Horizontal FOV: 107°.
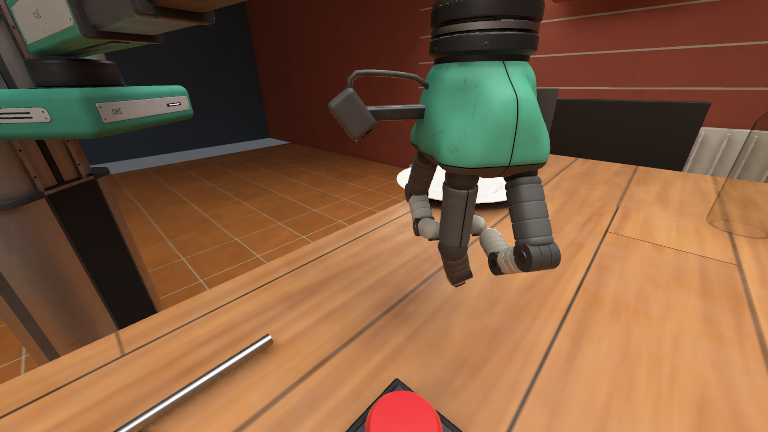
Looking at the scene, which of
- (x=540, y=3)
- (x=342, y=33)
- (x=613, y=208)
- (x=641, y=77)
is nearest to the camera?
(x=540, y=3)

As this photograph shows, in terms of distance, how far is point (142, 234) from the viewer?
205.6 centimetres

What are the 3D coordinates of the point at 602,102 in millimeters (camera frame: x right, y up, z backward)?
(648, 336, -858)

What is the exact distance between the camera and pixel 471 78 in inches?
5.87

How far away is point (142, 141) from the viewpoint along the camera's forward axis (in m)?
4.161

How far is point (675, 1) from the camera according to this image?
165.7cm

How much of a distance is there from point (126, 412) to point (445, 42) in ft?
1.031

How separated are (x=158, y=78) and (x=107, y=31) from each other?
16.212ft

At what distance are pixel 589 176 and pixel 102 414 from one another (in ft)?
2.726

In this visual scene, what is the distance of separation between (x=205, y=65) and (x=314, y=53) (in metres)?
1.911

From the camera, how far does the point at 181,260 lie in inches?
68.71

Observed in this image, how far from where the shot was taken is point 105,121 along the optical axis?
56.5 cm

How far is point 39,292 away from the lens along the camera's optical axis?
68.0 cm

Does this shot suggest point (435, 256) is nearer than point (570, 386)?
No

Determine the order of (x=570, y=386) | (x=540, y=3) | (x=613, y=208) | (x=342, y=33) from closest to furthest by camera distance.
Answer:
1. (x=540, y=3)
2. (x=570, y=386)
3. (x=613, y=208)
4. (x=342, y=33)

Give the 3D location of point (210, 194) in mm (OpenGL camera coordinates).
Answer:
(-1661, 206, -2769)

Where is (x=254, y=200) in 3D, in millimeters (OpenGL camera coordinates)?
(-1168, 140, -2609)

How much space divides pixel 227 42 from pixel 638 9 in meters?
5.140

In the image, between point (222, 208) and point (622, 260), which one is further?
point (222, 208)

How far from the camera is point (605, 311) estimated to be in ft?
0.915

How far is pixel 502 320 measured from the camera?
0.271 m

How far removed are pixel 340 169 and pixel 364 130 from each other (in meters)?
3.379

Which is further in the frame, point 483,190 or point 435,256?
point 483,190
